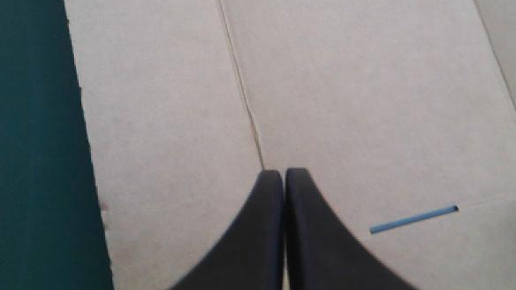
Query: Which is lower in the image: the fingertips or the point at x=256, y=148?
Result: The fingertips
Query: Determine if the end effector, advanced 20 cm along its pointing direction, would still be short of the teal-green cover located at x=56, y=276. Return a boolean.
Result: False
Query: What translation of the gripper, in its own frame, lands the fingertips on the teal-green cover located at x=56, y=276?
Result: 140 mm to the left / 136 mm down / 116 mm forward
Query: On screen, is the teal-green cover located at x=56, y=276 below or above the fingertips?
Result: Below
